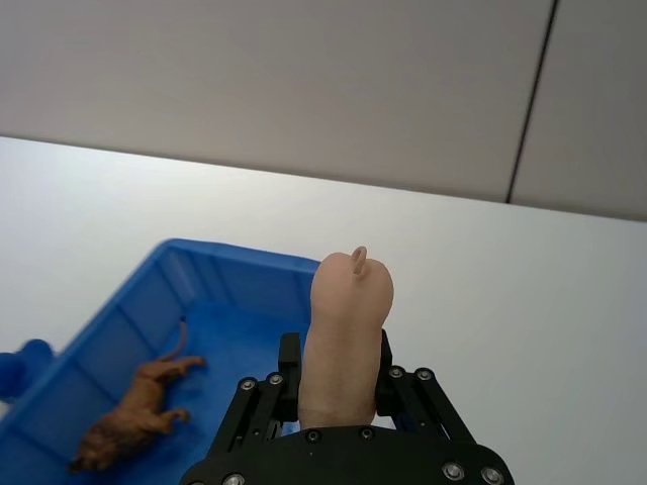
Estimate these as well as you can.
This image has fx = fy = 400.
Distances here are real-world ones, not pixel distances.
<question>How far are pixel [479, 245] and pixel [527, 119] from each other?</question>
<answer>around 12.4 cm</answer>
<question>Answer this for the image: pixel [380, 298] closer to the camera than pixel [527, 119]?</question>
<answer>yes</answer>
<question>Need depth of pixel [199, 39] from the camera.</question>
<answer>around 45.3 cm</answer>
<question>is pixel [479, 245] closer than 20 cm to the camera</question>
<answer>no</answer>
<question>Need depth of pixel [159, 255] from the camera.</question>
<answer>around 32.8 cm</answer>
<question>What's the z-distance of pixel [613, 121] from the camera?</question>
<answer>around 34.0 cm</answer>
<question>Guess how far pixel [215, 26] is from the lens.</question>
<answer>around 43.3 cm</answer>
